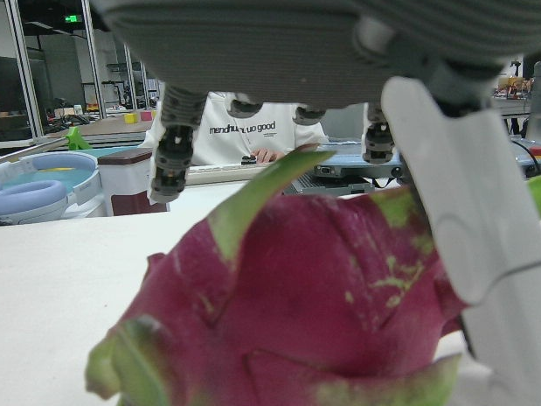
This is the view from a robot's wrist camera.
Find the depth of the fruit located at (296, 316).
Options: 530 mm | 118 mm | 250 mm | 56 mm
118 mm

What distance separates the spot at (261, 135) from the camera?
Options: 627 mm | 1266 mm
1266 mm

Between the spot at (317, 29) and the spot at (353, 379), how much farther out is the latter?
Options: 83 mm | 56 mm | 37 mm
37 mm

